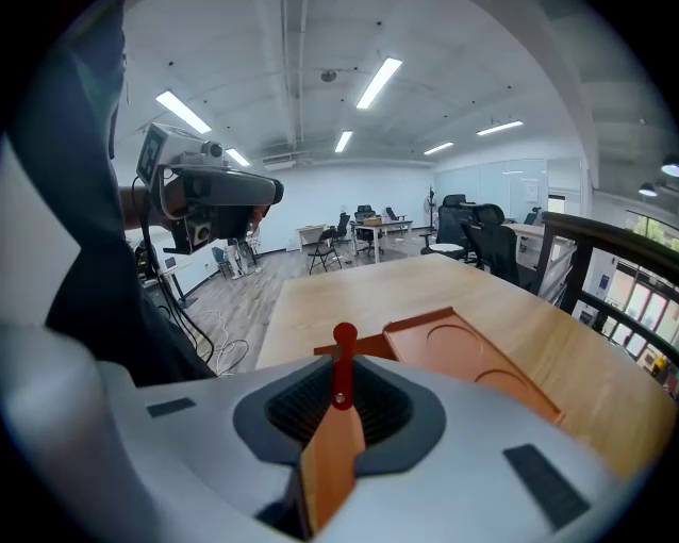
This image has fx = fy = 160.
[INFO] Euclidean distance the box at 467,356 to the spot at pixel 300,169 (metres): 5.78
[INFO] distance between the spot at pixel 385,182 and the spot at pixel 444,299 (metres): 5.84
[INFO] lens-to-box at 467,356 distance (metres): 0.17
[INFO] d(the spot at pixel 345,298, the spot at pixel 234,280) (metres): 3.61
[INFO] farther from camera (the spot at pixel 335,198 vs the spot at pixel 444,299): spot at pixel 335,198
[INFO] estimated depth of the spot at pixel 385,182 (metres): 5.12
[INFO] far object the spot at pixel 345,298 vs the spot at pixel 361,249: spot at pixel 361,249
